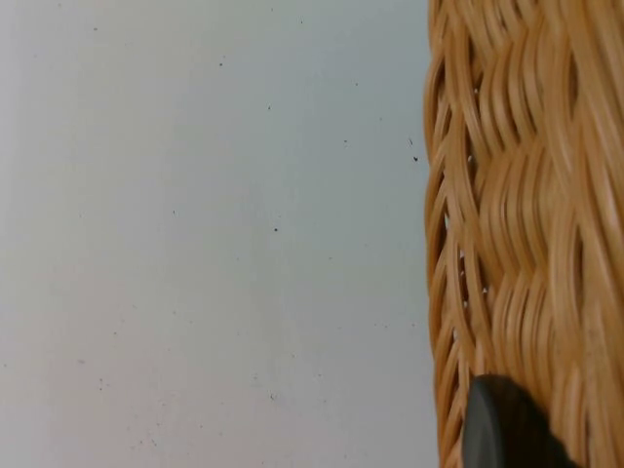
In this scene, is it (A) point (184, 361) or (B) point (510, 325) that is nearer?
(B) point (510, 325)

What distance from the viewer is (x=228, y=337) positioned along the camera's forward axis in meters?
0.28

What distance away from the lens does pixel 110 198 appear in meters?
0.28

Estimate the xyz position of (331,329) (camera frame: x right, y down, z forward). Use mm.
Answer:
(8, 43, 305)

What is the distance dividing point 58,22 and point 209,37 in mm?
73

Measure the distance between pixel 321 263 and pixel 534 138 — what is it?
8.47 inches

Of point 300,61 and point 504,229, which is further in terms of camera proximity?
point 300,61

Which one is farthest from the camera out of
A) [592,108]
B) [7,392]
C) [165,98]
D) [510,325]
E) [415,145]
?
[415,145]

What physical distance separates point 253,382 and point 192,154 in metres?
0.12

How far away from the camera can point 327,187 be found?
32.3cm

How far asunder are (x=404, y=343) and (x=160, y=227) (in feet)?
0.46

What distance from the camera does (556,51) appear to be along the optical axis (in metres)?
0.09

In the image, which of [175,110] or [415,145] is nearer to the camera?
[175,110]

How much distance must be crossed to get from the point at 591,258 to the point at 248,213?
232 mm

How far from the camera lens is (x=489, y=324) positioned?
114 millimetres

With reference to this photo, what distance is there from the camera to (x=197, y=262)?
0.29 m

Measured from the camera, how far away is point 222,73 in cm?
31.6

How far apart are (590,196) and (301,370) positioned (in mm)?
226

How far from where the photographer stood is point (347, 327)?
30.9cm

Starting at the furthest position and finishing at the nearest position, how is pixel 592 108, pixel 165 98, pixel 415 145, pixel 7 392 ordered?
pixel 415 145, pixel 165 98, pixel 7 392, pixel 592 108

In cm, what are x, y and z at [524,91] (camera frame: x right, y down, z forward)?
(3.6, -2.6, 10.3)

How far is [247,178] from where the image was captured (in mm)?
307

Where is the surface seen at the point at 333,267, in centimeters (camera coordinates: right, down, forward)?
(1.0, 1.2, 31.4)
